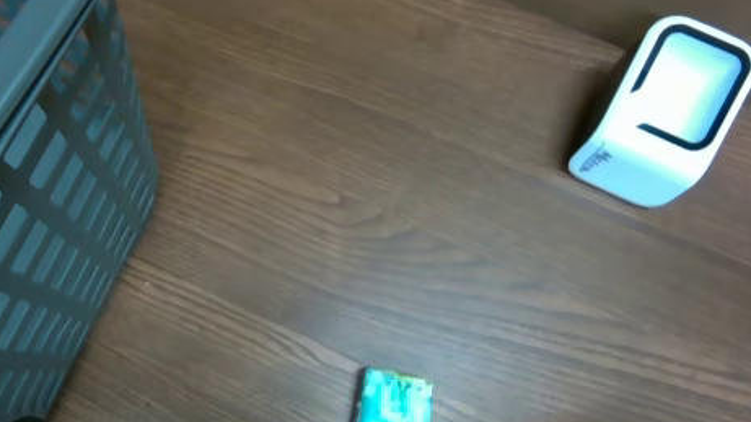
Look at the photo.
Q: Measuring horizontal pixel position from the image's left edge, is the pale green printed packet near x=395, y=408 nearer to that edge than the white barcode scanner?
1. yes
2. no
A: 1
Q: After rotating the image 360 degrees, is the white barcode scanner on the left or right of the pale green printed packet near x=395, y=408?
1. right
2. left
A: 1
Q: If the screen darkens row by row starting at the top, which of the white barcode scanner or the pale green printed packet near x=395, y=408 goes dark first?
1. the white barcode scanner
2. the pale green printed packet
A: 1
